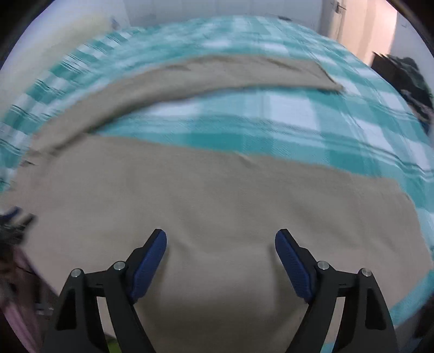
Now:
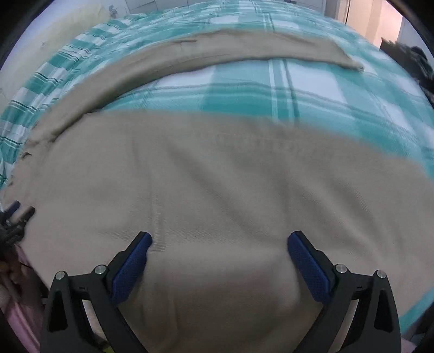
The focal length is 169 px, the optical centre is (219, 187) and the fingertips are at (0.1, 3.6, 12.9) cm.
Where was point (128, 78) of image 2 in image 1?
[125, 102]
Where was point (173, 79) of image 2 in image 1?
[164, 107]
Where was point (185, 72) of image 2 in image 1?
[176, 100]
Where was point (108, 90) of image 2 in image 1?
[107, 113]
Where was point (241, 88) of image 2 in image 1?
[225, 121]
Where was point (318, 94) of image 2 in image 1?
[296, 124]
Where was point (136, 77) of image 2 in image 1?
[132, 102]
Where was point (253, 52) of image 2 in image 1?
[239, 81]
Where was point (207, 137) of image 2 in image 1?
[193, 167]
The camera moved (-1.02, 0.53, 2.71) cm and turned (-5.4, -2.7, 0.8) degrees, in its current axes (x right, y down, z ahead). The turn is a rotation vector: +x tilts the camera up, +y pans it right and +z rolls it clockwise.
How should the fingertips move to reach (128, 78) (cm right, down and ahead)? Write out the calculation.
Same point in image 1: (125, 102)
Lens distortion: too large to triangulate
Estimated depth: about 17.5 cm
Right of the camera: about -12.9 cm
Down from the camera: about -15.3 cm
Offset = (right, down, depth) - fingertips = (-12.9, -15.3, 17.5) - (0.1, 3.6, 12.9) = (-13.0, -18.9, 4.6) cm
Between the fingers? no
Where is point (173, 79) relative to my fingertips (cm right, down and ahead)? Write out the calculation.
Same point in image 1: (164, 107)
Lens distortion: too large to triangulate
Estimated depth: about 17.4 cm
Right of the camera: about -5.8 cm
Down from the camera: about -13.5 cm
Offset = (right, down, depth) - fingertips = (-5.8, -13.5, 17.4) - (0.1, 3.6, 12.9) = (-5.9, -17.1, 4.5) cm
Between the fingers? no
